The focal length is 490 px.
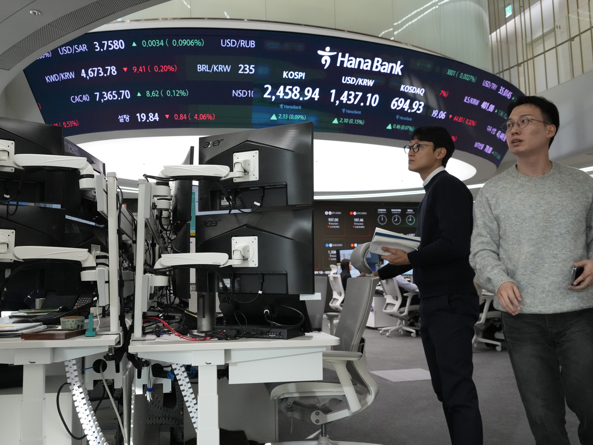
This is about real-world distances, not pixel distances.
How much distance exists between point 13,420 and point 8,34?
8.63 ft

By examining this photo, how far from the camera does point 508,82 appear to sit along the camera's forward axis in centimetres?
572

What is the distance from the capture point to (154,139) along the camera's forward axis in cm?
537

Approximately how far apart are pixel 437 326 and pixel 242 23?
135 inches

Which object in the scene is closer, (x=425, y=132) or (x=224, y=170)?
(x=224, y=170)

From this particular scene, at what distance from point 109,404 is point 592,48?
271 inches

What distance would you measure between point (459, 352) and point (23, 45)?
11.2ft

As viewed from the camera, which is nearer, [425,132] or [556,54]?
[425,132]

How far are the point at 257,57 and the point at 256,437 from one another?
3.06 metres

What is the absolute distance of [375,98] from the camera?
4.67 metres

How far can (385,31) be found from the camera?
4.82 m

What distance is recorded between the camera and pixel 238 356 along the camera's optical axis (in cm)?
164

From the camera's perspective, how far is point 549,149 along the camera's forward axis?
6.84 metres

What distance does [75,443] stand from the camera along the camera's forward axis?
5.76 ft

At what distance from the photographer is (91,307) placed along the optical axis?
216cm

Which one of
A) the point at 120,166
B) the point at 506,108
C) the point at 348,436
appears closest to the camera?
the point at 506,108

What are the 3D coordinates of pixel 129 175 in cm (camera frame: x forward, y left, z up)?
(696, 235, 67)

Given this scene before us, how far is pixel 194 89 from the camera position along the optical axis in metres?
4.31

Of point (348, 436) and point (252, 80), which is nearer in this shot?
point (348, 436)

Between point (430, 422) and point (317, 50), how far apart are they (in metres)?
3.14

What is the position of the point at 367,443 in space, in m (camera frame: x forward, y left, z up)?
(2.48, -0.36, -1.12)

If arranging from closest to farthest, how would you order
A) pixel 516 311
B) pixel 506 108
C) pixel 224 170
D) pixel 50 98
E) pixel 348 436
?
pixel 516 311 → pixel 224 170 → pixel 506 108 → pixel 348 436 → pixel 50 98

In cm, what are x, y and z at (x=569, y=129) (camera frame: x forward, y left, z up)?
(630, -356, 121)
